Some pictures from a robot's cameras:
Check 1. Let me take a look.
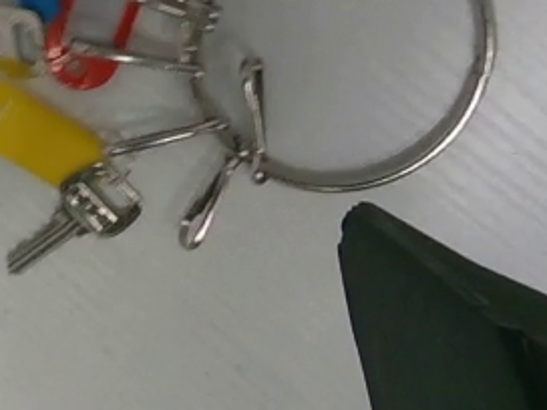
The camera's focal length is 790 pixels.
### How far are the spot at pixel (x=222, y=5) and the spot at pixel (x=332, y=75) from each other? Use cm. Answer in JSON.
{"value_cm": 3.7}

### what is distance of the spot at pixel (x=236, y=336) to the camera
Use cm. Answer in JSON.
{"value_cm": 26.0}

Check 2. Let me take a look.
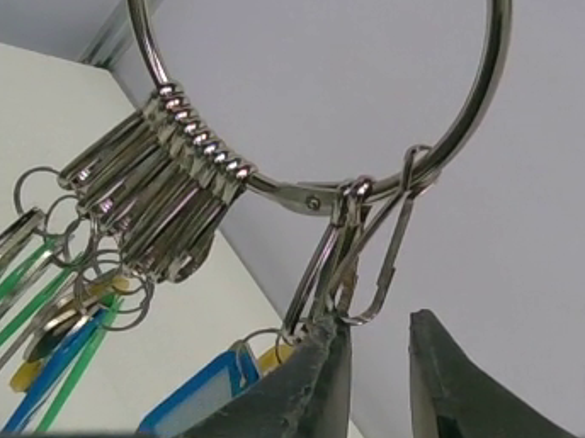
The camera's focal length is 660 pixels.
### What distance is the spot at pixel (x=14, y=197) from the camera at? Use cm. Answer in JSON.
{"value_cm": 61.6}

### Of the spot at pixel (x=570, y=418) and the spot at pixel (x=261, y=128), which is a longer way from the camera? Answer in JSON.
{"value": "spot at pixel (x=261, y=128)"}

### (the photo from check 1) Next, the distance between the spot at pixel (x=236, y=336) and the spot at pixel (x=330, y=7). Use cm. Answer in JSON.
{"value_cm": 11.0}

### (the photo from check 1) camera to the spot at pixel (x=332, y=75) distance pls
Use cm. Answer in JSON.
{"value_cm": 22.6}

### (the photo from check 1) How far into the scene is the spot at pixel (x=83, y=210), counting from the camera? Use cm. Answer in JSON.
{"value_cm": 24.0}

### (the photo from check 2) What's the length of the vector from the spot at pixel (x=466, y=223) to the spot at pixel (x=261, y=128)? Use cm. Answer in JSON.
{"value_cm": 28.3}

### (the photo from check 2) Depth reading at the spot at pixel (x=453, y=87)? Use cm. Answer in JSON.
{"value_cm": 67.6}

